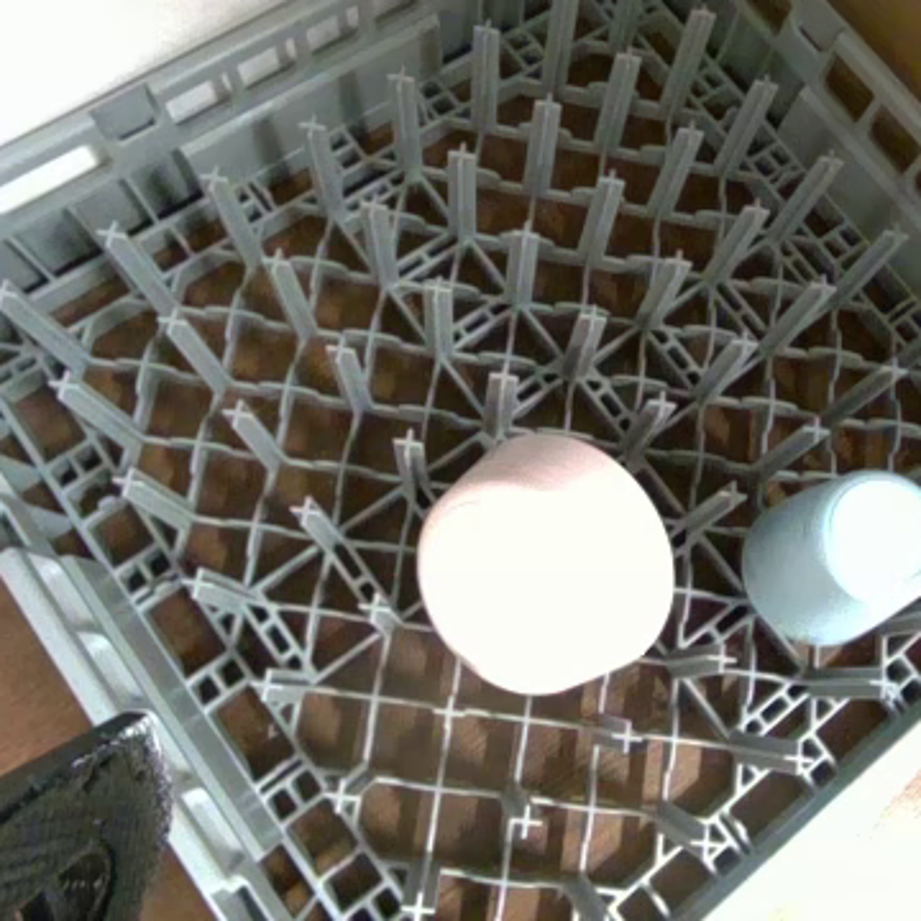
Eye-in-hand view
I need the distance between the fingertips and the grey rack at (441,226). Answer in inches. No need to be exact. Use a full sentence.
From the end effector fingertips to the grey rack at (441,226) it is 17 inches.

